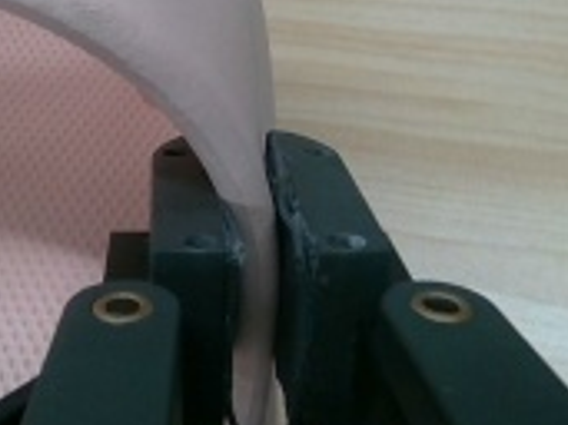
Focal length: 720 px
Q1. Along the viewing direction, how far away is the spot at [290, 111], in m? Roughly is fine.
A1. 0.25 m

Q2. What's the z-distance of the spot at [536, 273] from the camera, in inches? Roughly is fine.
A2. 9 in

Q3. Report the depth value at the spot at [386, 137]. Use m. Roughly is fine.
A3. 0.24 m

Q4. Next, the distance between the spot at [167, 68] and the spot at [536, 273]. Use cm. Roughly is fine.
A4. 18 cm

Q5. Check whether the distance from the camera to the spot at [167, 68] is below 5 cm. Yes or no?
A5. no

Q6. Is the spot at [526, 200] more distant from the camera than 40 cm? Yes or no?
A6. no

